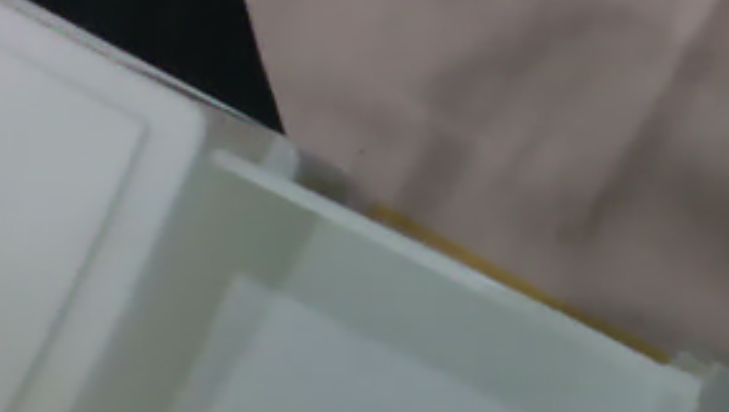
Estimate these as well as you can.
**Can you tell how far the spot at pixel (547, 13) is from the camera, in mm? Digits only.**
493

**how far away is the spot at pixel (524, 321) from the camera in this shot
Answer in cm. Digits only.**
38.5

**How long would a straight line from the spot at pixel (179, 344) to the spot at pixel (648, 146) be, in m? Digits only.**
0.213

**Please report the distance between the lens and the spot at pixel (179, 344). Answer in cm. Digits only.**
40.6

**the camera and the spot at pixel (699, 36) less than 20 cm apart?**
No

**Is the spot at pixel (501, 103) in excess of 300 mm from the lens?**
Yes

